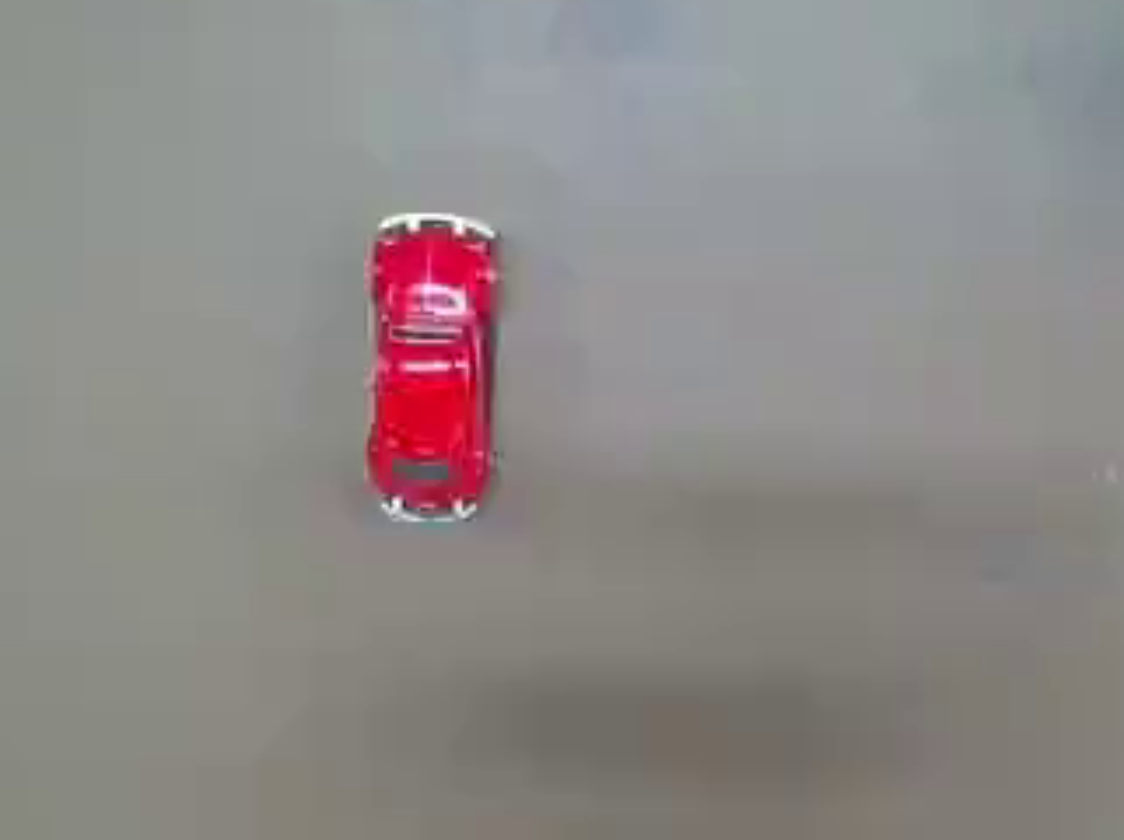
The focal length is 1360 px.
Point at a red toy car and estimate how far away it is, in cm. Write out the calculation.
Pixel: (428, 453)
Endpoints: (429, 520), (435, 215)
Size in the image = √((435 - 429)² + (520 - 215)²) = 305 px
True size ≈ 11.5 cm
Depth = focal length · true size / size in the image = 1360 · 11.5 / 305 = 51.3 cm
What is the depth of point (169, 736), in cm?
57.3
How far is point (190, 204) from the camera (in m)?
0.51
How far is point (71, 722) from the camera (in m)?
0.57
